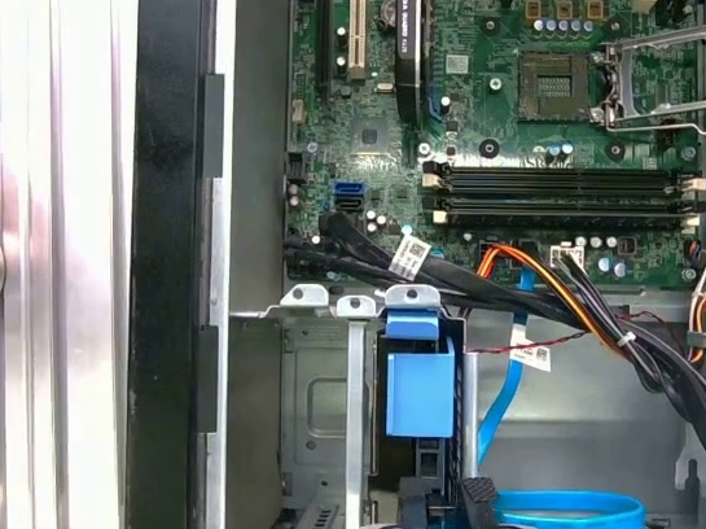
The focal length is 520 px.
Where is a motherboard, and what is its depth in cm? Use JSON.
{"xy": [447, 119], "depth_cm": 30.8}
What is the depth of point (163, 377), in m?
0.148
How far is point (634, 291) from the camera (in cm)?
31.0
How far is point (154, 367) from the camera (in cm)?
14.8
